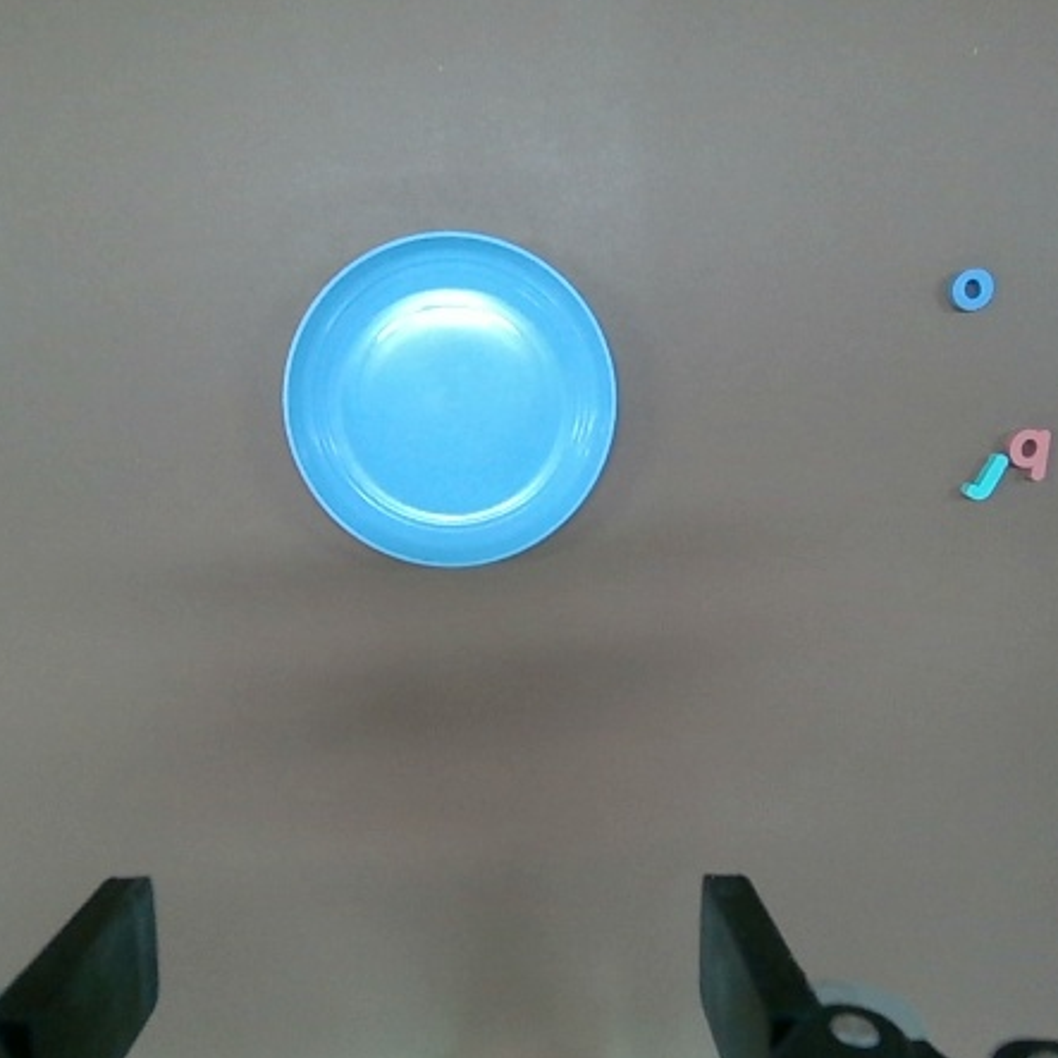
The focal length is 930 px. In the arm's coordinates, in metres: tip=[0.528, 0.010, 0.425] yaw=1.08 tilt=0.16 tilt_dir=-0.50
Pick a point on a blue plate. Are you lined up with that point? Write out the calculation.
Blue plate: pixel (447, 366)
Going straight down, the gripper lands at: (473, 479)
Offset right in the image ≈ -0.013 m
Offset up in the image ≈ 0.069 m
Image right, in the arm's axes = (cos(yaw), sin(yaw)) = (cos(1.08), sin(1.08)) = (0.471, 0.882)
Image up, in the arm's axes = (-sin(yaw), cos(yaw)) = (-0.882, 0.471)
Move = offset right · image right + offset up · image up = -0.013 · (0.471, 0.882) + 0.069 · (-0.882, 0.471) = (-0.067, 0.021) m
Target = tip + move = (0.528, 0.010) + (-0.067, 0.021) = (0.461, 0.031) m
Distance to move = √((-0.067)² + 0.021²) = 0.070 m
Lined up (within 0.02 m)? 0.070 ≥ 0.02, so no
